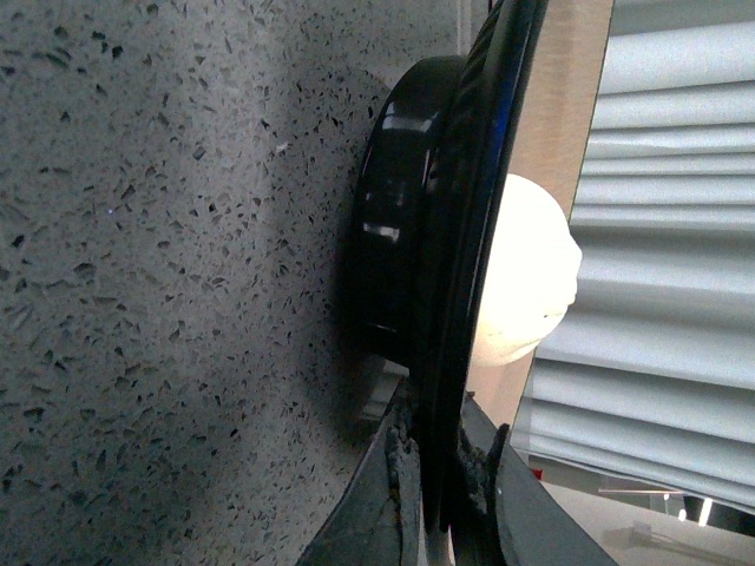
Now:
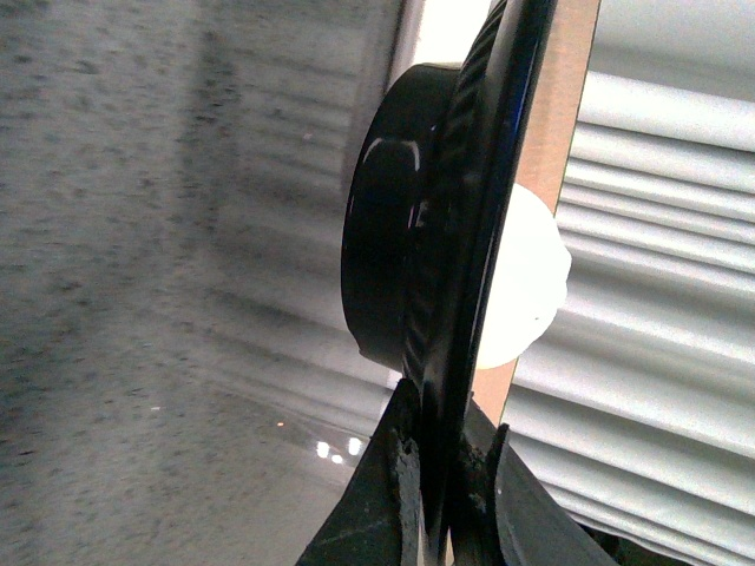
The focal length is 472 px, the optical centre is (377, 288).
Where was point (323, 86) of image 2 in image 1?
hidden
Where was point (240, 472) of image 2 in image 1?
hidden
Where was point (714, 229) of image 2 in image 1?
out of view
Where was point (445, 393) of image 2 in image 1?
on the gripper
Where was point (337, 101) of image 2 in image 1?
hidden
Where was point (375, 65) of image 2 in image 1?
hidden
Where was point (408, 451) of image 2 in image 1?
on the gripper
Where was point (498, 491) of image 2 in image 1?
on the gripper
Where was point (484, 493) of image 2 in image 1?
on the gripper
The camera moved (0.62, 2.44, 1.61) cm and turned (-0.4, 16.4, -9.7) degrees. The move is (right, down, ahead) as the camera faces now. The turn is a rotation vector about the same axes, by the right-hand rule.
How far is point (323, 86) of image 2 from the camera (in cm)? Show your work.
In image 1: hidden, so can't triangulate
Depth ≈ 21.6 cm
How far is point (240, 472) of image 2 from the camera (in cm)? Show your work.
In image 1: hidden, so can't triangulate
Depth ≈ 23.8 cm
